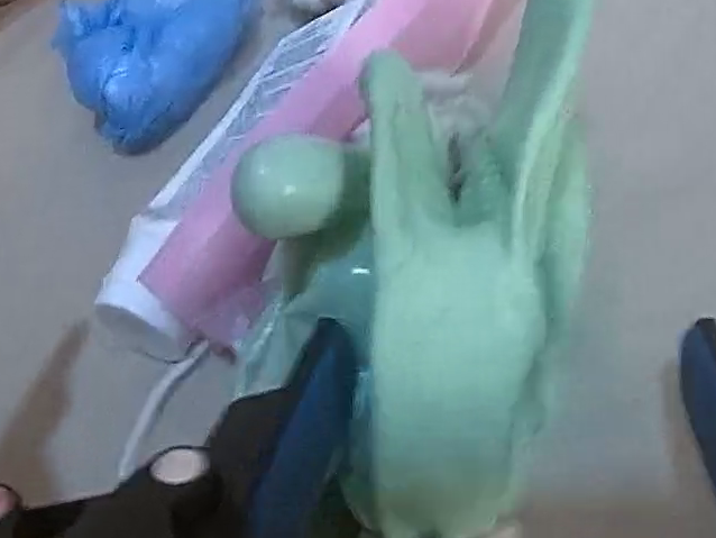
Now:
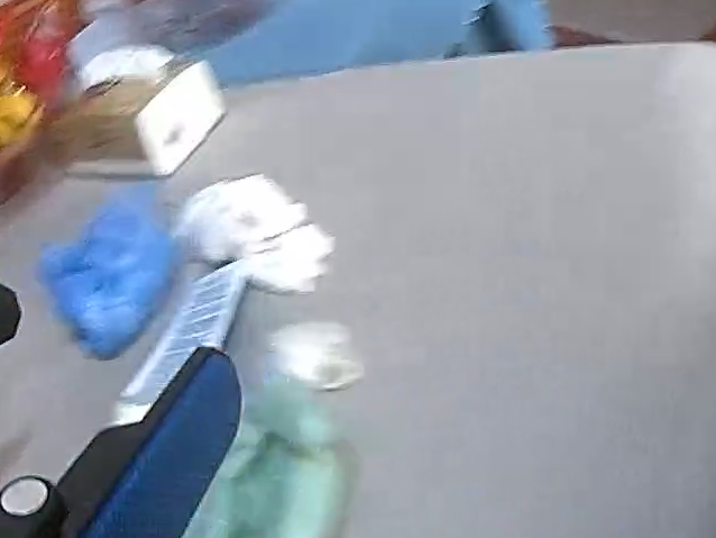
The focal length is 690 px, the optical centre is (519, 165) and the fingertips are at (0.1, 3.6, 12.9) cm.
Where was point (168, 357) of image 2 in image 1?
[225, 146]
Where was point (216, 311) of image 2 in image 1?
[305, 75]
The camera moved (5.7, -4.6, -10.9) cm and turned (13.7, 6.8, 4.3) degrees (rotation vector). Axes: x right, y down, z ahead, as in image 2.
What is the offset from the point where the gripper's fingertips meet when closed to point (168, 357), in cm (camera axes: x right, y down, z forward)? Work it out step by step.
In image 1: (225, 146)
Lens distortion: too large to triangulate
Depth by eye ≈ 29.4 cm
Right of the camera ≈ -17.0 cm
Down from the camera ≈ 9.3 cm
From the fingertips = (right, down, depth) − fingertips = (-17.0, 9.3, 29.4) − (0.1, 3.6, 12.9) = (-17.1, 5.7, 16.5) cm
If I closed now, would that point be between the fingertips? no
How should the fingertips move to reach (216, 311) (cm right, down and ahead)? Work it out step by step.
In image 1: (305, 75)
Lens distortion: too large to triangulate
Depth by eye ≈ 31.1 cm
Right of the camera ≈ -15.0 cm
Down from the camera ≈ 7.2 cm
From the fingertips = (right, down, depth) − fingertips = (-15.0, 7.2, 31.1) − (0.1, 3.6, 12.9) = (-15.1, 3.6, 18.2) cm
If I closed now, would that point be between the fingertips? no
